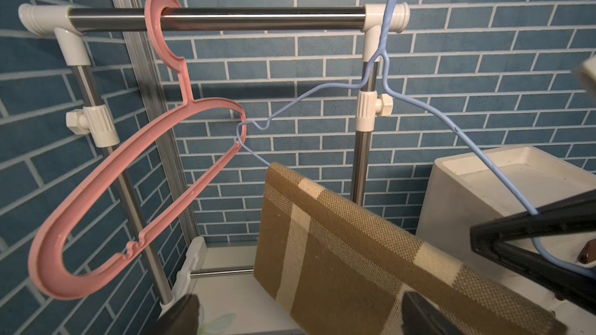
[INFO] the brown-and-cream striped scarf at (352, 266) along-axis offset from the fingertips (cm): 10
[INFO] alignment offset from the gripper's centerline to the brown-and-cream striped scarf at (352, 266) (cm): right by 5; down by 10
